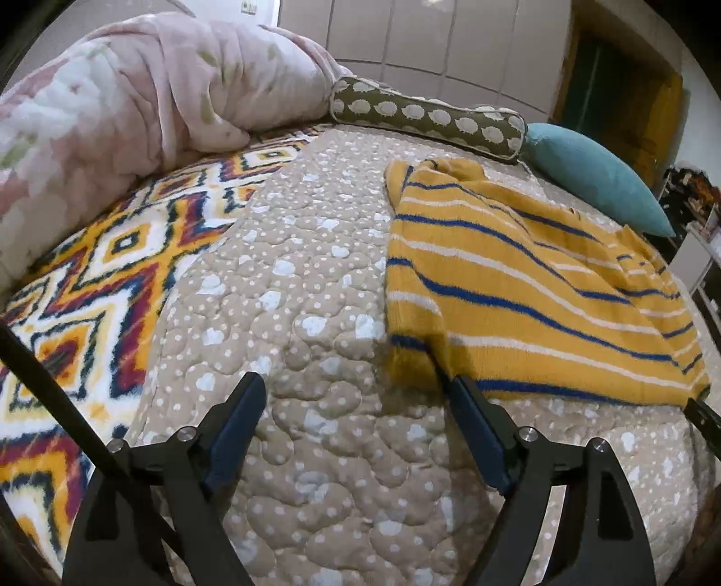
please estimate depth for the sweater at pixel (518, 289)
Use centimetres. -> About 13.2 cm from the camera.
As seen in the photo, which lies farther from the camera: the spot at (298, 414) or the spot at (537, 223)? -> The spot at (537, 223) is deeper.
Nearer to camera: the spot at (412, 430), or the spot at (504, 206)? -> It looks like the spot at (412, 430) is nearer.
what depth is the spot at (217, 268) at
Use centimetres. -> 15.7 cm.
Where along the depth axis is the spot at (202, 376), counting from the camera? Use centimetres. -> Depth: 10.7 cm.
